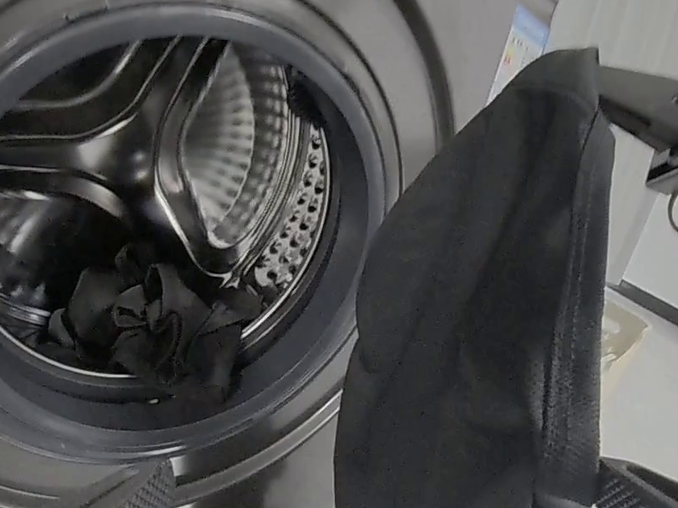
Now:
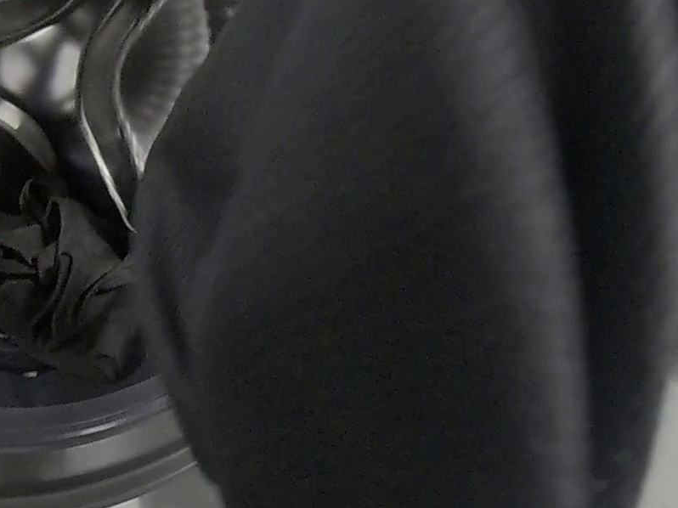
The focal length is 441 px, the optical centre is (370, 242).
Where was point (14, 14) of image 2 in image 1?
[89, 113]
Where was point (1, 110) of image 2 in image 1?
[85, 187]
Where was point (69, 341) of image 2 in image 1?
[183, 376]
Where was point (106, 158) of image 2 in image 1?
[175, 213]
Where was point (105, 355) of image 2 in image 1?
[216, 385]
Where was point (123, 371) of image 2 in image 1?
[228, 394]
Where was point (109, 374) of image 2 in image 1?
[218, 398]
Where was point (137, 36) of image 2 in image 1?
[193, 114]
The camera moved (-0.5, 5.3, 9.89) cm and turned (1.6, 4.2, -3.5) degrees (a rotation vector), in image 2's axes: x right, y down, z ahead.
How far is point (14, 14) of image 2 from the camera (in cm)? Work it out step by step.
In image 1: (89, 113)
Lens distortion: too large to triangulate
Depth by eye ≈ 29.2 cm
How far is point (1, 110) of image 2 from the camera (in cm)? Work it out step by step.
In image 1: (85, 187)
Lens distortion: too large to triangulate
Depth by eye ≈ 32.3 cm
